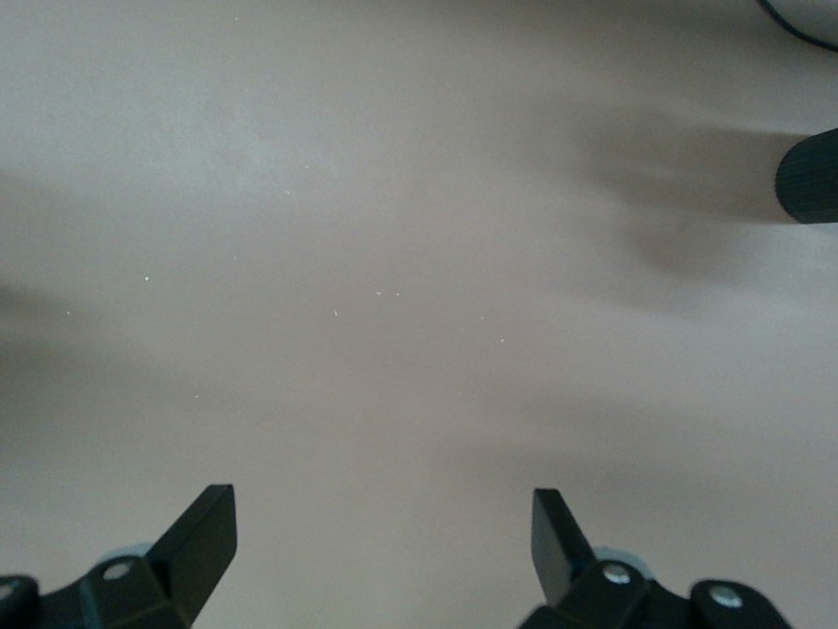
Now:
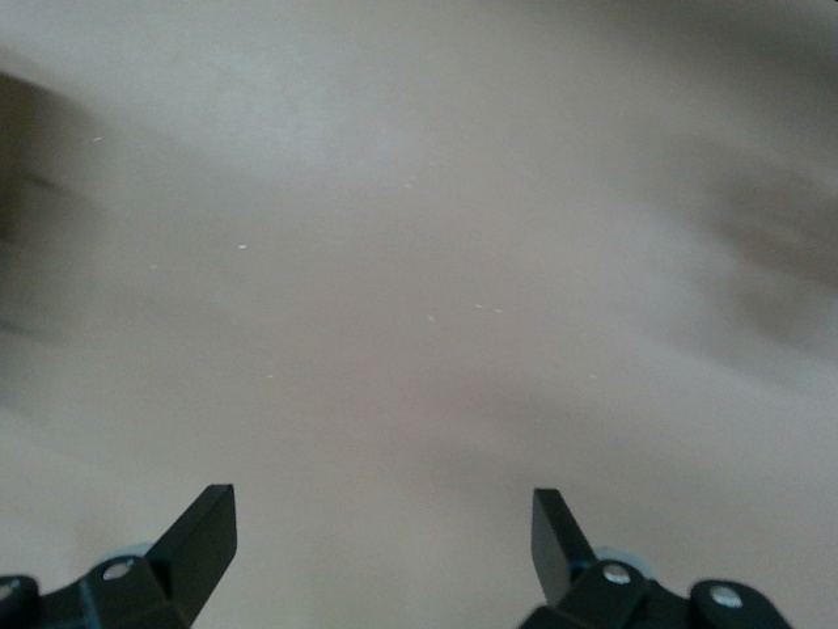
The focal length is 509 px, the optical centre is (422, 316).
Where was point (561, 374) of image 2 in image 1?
[471, 345]
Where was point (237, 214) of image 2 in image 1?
[136, 249]
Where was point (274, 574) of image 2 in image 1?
[239, 591]
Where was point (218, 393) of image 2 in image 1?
[151, 423]
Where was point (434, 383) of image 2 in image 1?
[352, 376]
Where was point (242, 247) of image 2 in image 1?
[147, 279]
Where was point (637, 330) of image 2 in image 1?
[535, 289]
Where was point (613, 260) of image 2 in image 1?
[497, 226]
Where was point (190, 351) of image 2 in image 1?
[117, 387]
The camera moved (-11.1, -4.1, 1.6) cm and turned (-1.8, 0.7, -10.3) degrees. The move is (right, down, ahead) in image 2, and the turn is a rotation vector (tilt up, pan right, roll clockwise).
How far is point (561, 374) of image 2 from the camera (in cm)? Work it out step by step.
Same point in image 1: (471, 345)
Lens distortion: small
With the camera's turn undone = (471, 345) rotated by (1.8, -0.7, 10.3) degrees = (460, 337)
Shift in x = 460 - 561 = -101 px
Pixels from centre = 460 - 422 = 38 px
Depth = (focal length · move right - pixels from centre · move ahead) / shift = (509 · (-11.1) - 38 · 1.6) / (-101) = (-5649.9 - 60.8) / (-101) = -5710.7 / (-101) = 56.5 cm
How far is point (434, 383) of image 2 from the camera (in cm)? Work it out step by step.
Same point in image 1: (352, 376)
Lens distortion: small
With the camera's turn undone = (352, 376) rotated by (1.8, -0.7, 10.3) degrees = (338, 346)
Shift in x = 338 - 434 = -96 px
Pixels from centre = 338 - 422 = -84 px
Depth = (focal length · move right - pixels from centre · move ahead) / shift = (509 · (-11.1) - (-84) · 1.6) / (-96) = (-5649.9 - (-134.4)) / (-96) = -5515.5 / (-96) = 57.5 cm
